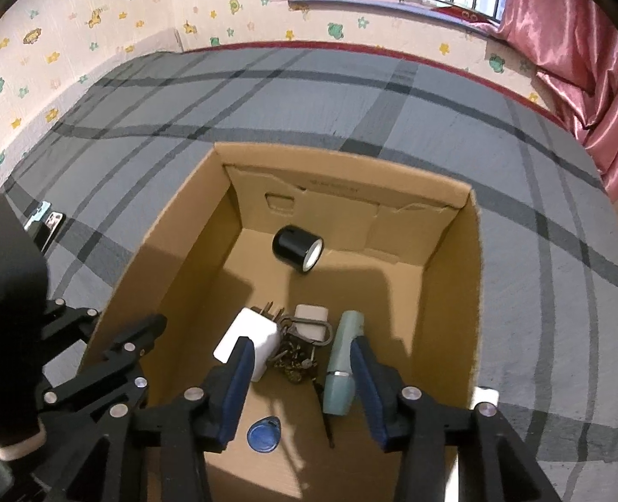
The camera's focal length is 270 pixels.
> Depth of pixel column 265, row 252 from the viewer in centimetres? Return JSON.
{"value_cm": 27.5}
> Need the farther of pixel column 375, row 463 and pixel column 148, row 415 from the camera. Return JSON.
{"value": "pixel column 375, row 463"}
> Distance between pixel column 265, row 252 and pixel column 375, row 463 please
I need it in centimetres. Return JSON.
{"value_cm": 22.8}
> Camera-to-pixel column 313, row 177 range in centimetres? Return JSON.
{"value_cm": 20.9}
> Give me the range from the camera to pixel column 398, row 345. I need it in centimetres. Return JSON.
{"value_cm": 21.4}
